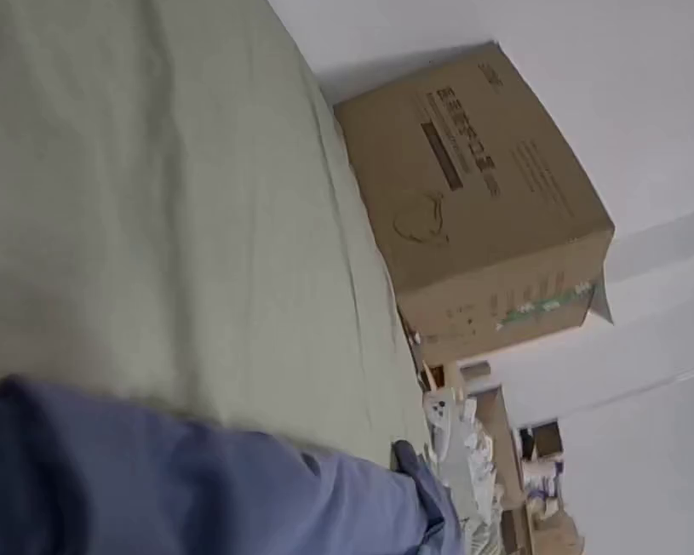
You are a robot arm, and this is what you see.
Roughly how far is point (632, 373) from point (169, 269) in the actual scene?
about 3457 millimeters

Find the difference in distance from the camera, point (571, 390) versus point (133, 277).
about 2777 millimeters

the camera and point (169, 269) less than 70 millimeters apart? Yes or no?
no

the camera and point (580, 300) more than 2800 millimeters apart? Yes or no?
no

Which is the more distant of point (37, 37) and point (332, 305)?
point (332, 305)

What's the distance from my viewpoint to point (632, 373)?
about 2931 millimeters

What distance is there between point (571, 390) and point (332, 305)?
about 2984 millimeters

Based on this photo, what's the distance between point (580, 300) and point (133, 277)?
about 1242 millimeters

